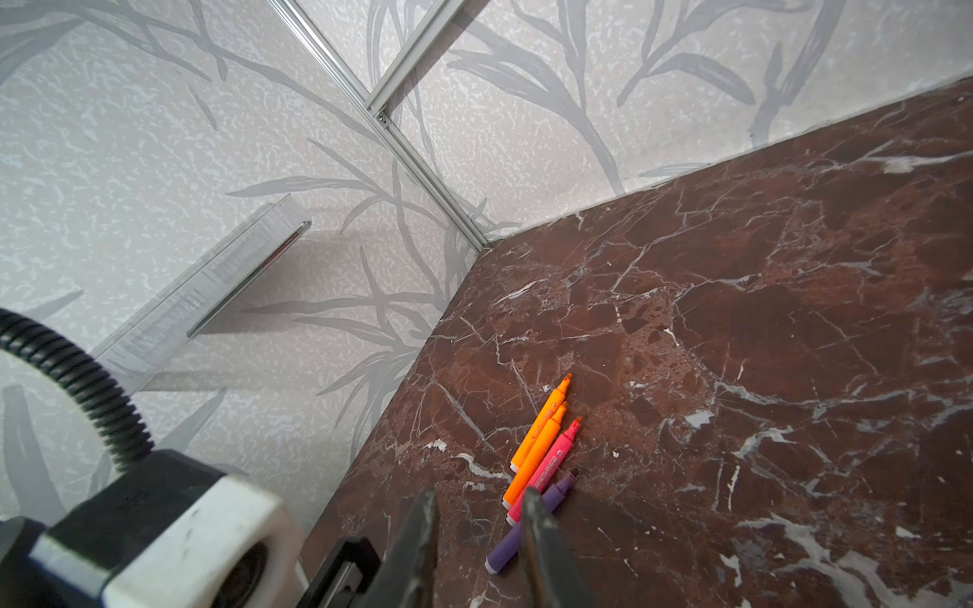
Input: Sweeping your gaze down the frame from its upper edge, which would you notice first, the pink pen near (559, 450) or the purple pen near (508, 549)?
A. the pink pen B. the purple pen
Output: A
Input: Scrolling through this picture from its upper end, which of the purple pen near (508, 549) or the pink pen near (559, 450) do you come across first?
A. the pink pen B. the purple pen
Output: A
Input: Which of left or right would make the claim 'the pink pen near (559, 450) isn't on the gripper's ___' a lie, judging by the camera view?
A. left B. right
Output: B
